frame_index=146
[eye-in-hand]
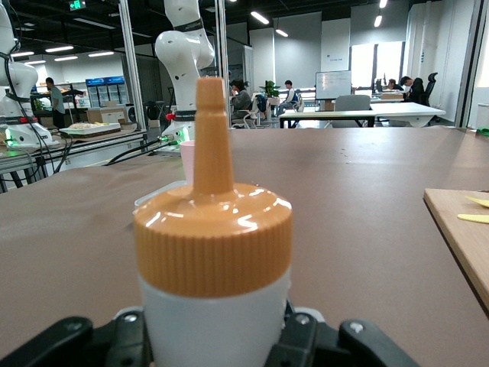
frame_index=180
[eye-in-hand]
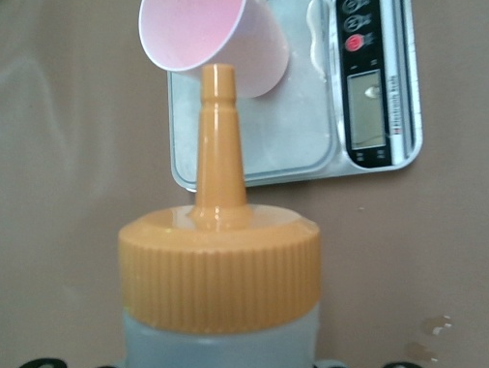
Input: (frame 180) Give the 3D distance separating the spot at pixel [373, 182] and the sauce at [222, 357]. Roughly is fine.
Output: Around 22 cm
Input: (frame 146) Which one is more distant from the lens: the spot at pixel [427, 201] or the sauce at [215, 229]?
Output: The spot at pixel [427, 201]
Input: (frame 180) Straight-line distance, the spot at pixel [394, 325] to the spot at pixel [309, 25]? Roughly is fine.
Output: Around 23 cm
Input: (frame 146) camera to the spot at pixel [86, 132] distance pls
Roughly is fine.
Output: Around 174 cm
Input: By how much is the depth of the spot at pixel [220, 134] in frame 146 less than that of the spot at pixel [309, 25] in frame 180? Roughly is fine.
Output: 18 cm
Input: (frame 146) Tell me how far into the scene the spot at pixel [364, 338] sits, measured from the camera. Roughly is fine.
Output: Around 10 cm
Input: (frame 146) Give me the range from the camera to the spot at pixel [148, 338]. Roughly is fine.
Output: Around 11 cm
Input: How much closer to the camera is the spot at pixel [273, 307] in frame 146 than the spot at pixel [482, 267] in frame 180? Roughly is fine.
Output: 14 cm
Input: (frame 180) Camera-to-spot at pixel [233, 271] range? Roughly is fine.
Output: Around 8 cm
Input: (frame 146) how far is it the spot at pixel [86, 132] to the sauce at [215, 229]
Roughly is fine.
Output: Around 193 cm
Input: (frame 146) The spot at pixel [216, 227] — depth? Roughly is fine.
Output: Around 8 cm
